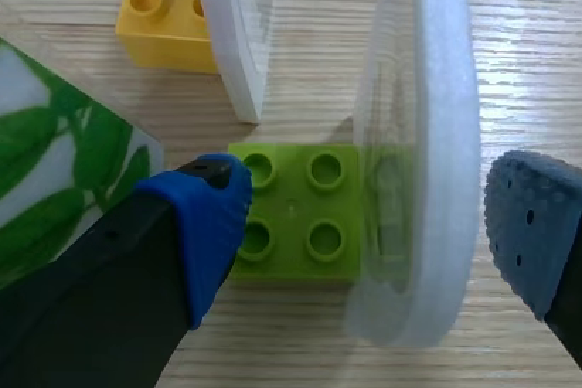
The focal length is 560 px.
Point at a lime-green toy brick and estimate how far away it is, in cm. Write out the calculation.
Location: (293, 214)
Edge pixels: (293, 145), (296, 280)
Size in pixels = √((296 − 293)² + (280 − 145)²) = 135 px
Actual size ≈ 3.3 cm
Depth = focal length × actual size ÷ size in pixels = 560 × 3.3 ÷ 135 = 13.7 cm
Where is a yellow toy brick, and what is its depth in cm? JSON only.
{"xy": [157, 2], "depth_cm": 13.9}
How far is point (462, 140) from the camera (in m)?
0.069
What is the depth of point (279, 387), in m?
0.139
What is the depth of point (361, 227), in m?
0.131
